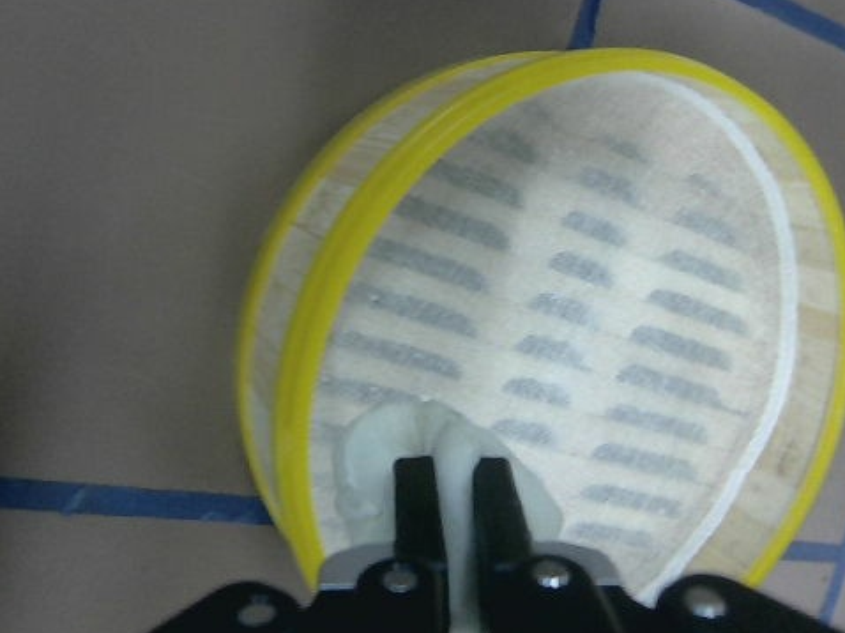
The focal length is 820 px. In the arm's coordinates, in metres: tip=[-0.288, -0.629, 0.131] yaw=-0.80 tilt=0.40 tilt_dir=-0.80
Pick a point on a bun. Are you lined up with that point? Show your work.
Bun: pixel (388, 446)
Where the gripper would land: (272, 348)
Gap right in the picture ≈ -0.007 m (measured parallel to the ground, though from here the point appears right of the landing spot)
Gap up in the picture ≈ 0.010 m (measured parallel to the ground, though from here the point appears below the landing spot)
Picture right, in the arm's axes = (cos(yaw), sin(yaw)) = (cos(-0.80), sin(-0.80)) = (0.697, -0.717)
Picture up, in the arm's axes = (-sin(yaw), cos(yaw)) = (0.717, 0.697)
Move = gap right × picture right + gap up × picture up = -0.007 × (0.697, -0.717) + 0.010 × (0.717, 0.697) = (0.002, 0.012) m
Goal = tip + move = (-0.288, -0.629) + (0.002, 0.012) = (-0.286, -0.617) m
Length of the move = √(0.002² + 0.012²) = 0.012 m
Lined up (within 0.02 m)? 0.012 < 0.02, so yes
